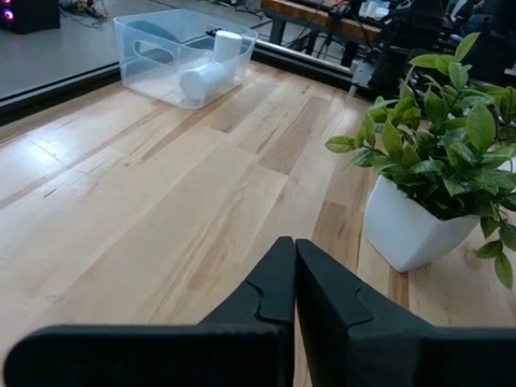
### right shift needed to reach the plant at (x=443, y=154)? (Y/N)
Y

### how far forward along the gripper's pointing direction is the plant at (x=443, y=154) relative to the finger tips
14.2cm ahead.

